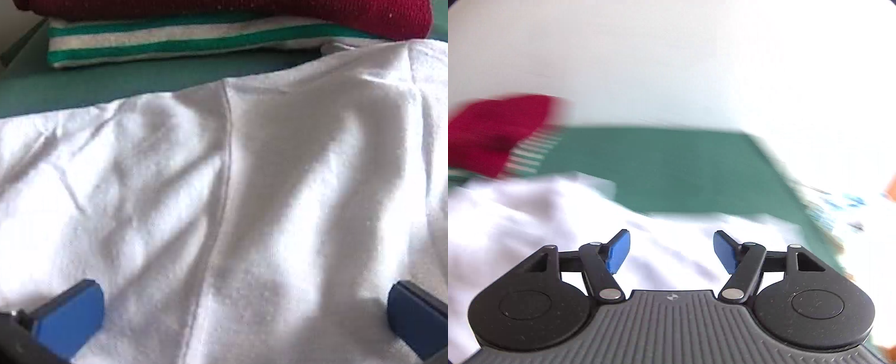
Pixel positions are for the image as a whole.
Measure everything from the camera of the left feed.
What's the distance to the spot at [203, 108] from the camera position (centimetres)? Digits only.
23.6
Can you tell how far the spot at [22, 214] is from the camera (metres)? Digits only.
0.181
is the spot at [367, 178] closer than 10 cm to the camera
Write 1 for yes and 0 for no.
0
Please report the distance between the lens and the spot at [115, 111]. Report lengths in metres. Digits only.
0.245
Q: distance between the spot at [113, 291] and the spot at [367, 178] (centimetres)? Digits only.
11.5
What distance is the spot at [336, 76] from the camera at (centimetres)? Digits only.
23.1
